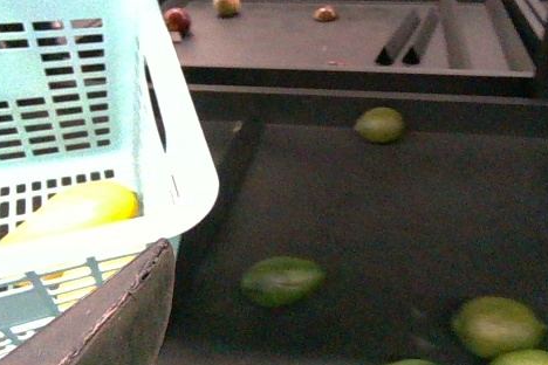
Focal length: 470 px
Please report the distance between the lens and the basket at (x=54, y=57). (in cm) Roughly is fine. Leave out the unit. 41
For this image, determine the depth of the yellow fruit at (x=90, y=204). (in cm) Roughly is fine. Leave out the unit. 36
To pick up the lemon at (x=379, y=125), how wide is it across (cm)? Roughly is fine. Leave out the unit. 8
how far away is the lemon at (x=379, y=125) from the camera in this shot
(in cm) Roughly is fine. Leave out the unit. 88
